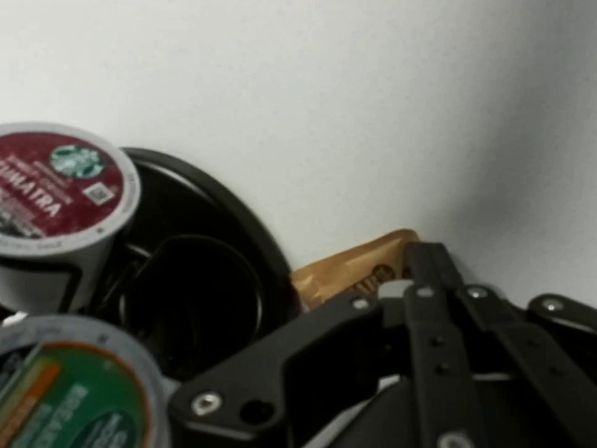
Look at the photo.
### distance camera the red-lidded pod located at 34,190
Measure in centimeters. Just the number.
13.0

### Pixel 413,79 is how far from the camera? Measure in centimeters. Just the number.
15.5

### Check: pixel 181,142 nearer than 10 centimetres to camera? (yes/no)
no

